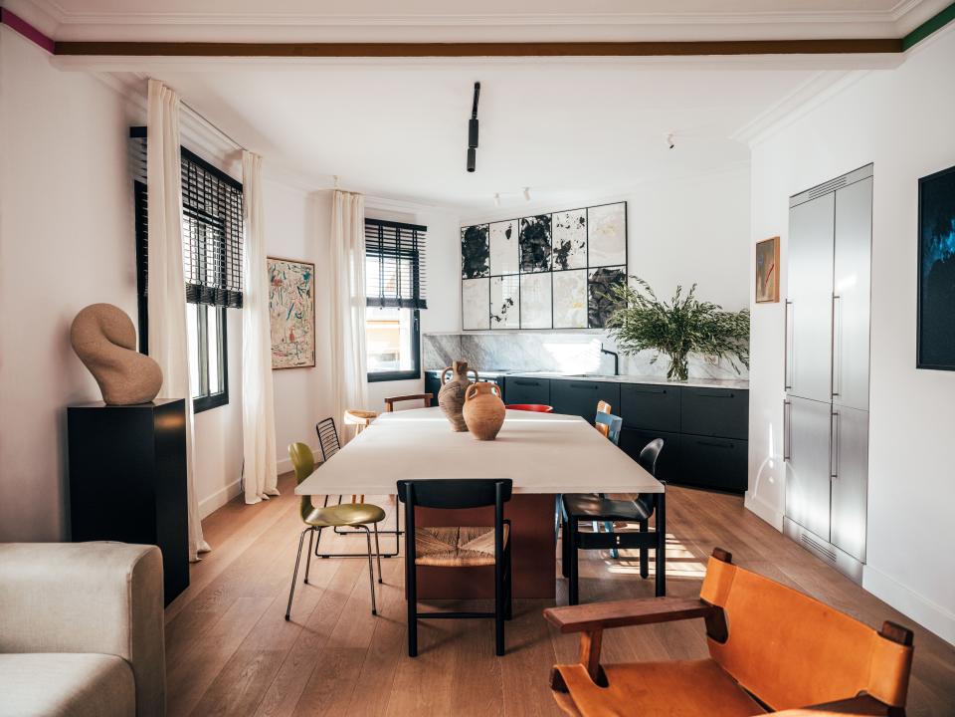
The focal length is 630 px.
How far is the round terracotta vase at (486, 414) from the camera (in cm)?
343.0
